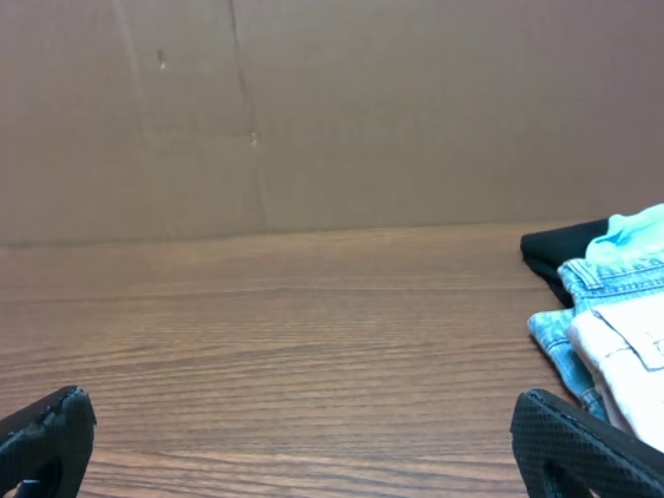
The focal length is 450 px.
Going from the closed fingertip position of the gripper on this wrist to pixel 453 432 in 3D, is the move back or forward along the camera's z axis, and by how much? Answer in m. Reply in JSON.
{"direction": "forward", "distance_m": 0.218}

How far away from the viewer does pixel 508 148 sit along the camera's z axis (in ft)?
1.924

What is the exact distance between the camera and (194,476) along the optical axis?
290mm

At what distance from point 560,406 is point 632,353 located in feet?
0.930

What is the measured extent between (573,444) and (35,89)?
702 millimetres

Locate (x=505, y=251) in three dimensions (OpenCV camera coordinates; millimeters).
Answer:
(204, 2, 545)

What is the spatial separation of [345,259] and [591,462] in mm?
485

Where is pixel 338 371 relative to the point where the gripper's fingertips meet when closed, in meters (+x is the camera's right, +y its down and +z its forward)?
(0.011, 0.067, 0.280)

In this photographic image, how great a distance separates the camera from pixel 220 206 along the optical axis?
0.632 meters

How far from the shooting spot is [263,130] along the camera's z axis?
0.584 meters

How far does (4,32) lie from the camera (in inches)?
21.24

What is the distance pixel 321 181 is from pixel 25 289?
1.338 feet

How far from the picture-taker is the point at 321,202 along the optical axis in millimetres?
624

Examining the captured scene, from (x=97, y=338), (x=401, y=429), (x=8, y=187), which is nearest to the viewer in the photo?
(x=401, y=429)

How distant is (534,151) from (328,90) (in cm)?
27.4

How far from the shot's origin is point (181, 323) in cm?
45.3

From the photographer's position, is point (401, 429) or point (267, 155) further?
point (267, 155)

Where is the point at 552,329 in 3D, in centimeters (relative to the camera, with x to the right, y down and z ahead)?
(17.6, 6.5, 37.0)

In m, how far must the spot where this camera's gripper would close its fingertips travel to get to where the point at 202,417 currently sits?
0.275

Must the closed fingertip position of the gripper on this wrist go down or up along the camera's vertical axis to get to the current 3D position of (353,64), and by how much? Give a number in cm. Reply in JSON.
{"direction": "up", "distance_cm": 25.9}

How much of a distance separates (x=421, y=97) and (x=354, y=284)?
0.820 feet

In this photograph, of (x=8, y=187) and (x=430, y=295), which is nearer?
(x=430, y=295)

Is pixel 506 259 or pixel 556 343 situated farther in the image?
pixel 506 259

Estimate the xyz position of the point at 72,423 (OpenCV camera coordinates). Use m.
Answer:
(-0.051, 0.035, 0.085)

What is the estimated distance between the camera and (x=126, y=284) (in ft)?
1.760

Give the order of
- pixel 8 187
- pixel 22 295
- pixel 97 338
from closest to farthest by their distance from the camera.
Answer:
pixel 97 338
pixel 22 295
pixel 8 187

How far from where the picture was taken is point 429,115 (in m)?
0.571
